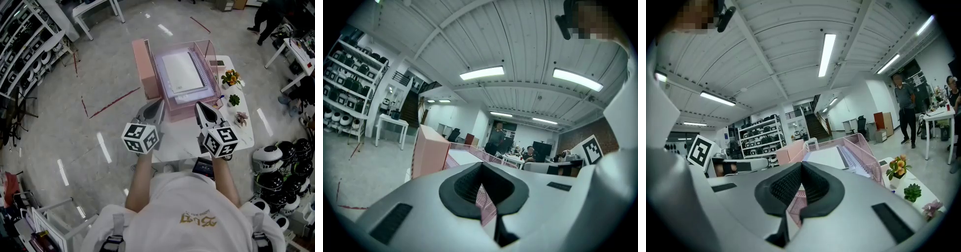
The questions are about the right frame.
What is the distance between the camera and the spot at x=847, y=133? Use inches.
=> The depth is 151.6 in.
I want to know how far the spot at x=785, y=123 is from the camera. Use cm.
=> 317.3 cm.
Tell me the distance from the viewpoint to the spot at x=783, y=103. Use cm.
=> The spot at x=783, y=103 sits about 331.4 cm away.
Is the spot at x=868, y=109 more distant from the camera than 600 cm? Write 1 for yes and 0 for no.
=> 0
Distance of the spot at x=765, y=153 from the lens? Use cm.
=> I'd say 272.2 cm.
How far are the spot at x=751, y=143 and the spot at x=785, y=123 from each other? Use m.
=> About 1.848 m, straight-line.
